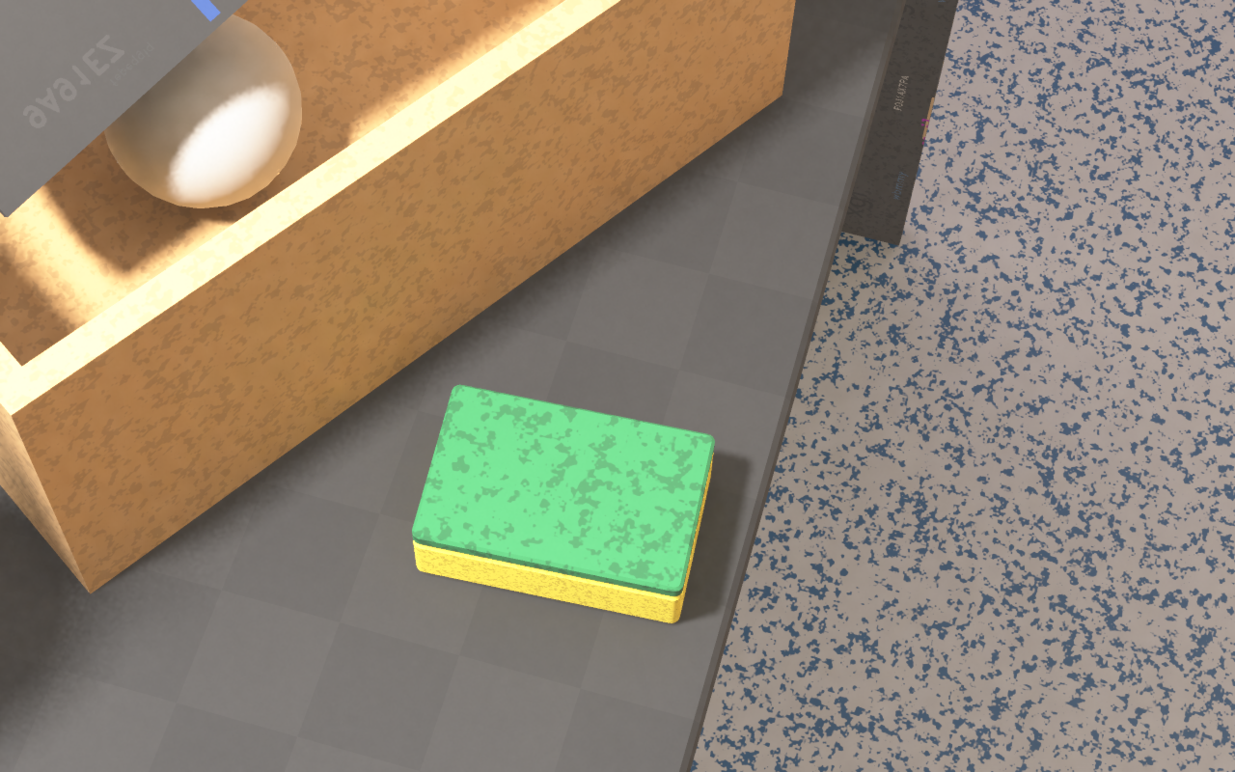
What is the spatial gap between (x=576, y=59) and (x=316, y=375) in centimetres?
13.0

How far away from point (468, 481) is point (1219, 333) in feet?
4.050

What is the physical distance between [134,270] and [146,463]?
111mm

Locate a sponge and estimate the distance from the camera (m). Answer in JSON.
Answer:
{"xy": [563, 503], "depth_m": 0.717}

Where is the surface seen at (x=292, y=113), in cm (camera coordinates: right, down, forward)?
(-10.8, -9.1, 76.7)

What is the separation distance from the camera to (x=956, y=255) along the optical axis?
1.865 metres

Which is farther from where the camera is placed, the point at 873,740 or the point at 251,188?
the point at 873,740

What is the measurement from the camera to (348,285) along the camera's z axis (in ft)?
2.309

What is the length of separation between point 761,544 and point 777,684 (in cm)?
11.3

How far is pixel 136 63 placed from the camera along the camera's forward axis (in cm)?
70.7

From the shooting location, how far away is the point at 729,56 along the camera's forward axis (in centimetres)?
77.6

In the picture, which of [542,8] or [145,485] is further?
[542,8]

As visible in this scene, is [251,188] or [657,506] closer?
[657,506]

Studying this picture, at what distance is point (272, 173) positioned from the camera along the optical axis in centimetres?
77.1

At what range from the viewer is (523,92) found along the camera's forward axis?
27.35 inches

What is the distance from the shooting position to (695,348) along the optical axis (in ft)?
2.548

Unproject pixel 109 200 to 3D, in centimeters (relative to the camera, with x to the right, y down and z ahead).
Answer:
(-17.6, -6.4, 79.7)

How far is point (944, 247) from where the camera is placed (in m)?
1.868
